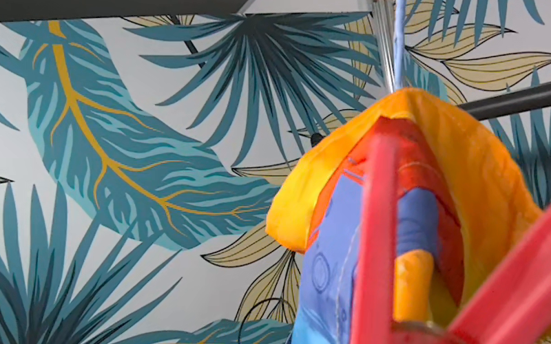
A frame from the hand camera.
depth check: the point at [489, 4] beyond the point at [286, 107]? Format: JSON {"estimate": false}
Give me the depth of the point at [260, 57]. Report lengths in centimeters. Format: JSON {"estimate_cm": 89.6}
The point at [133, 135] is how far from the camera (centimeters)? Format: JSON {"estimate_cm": 81.0}
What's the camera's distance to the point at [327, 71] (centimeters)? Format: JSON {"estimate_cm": 94.6}
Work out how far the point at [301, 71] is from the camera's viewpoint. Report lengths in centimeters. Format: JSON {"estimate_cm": 92.5}
